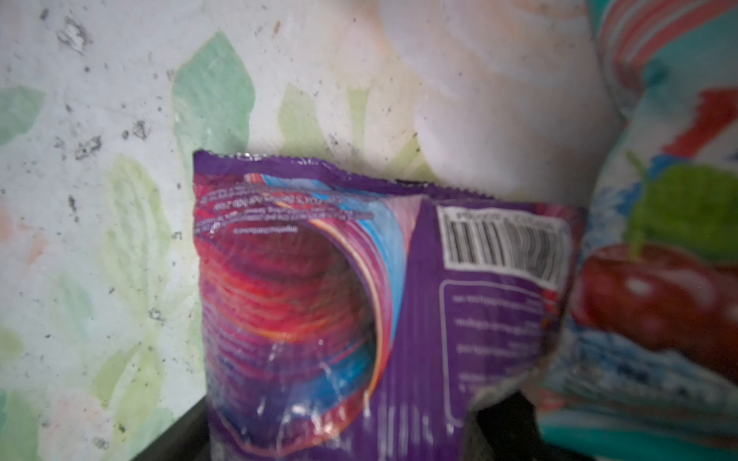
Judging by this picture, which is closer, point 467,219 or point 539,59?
point 467,219

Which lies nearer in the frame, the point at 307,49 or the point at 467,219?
the point at 467,219

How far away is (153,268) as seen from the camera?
100mm

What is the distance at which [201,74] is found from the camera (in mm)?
92

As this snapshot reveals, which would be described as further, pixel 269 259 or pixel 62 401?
pixel 62 401

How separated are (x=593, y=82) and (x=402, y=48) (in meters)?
0.065

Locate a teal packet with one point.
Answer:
(658, 279)

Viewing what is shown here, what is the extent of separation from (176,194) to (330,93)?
67mm

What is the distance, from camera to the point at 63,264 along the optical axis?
102 millimetres

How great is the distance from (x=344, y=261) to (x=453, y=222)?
0.092 feet

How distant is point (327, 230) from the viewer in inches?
2.47

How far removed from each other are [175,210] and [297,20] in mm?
78

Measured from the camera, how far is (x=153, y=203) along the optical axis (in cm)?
9.8

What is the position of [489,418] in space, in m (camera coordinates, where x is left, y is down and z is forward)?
(-0.035, 0.044, 0.070)

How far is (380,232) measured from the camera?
6.1 centimetres

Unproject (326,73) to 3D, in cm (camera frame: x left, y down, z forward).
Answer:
(1.2, -5.6, 9.1)

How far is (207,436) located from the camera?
0.241 ft

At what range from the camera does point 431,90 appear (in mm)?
90
